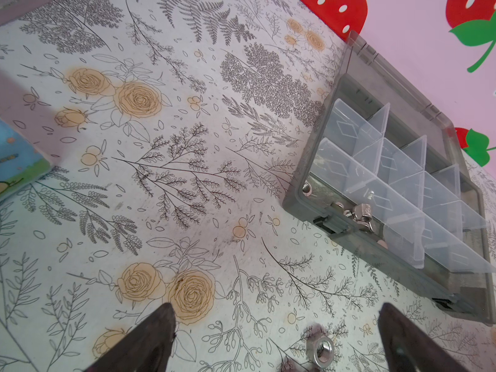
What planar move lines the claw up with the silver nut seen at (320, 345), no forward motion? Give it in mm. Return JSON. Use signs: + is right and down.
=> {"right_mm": 44, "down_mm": 128}
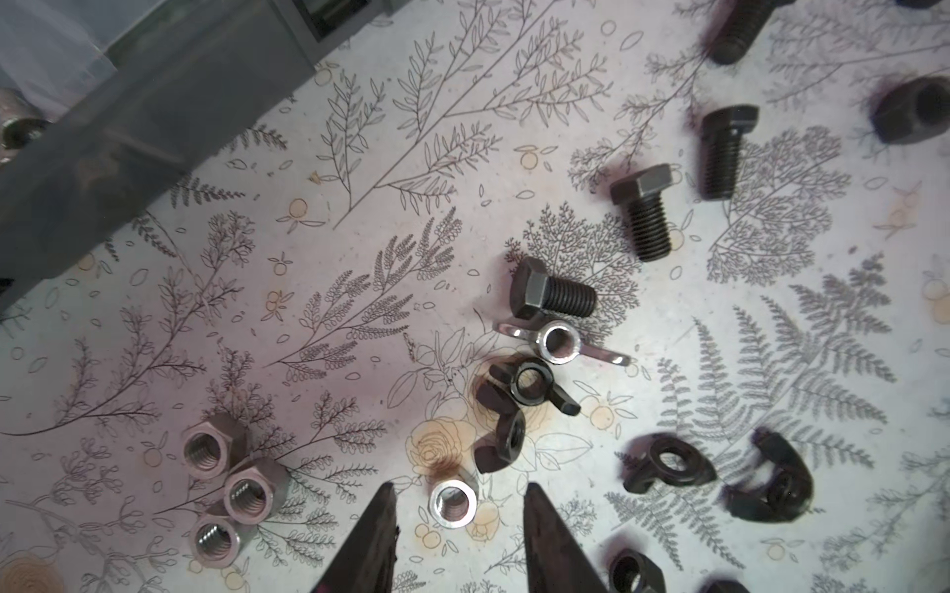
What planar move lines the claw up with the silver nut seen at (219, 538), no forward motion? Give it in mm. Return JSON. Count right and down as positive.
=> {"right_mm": -111, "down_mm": 70}
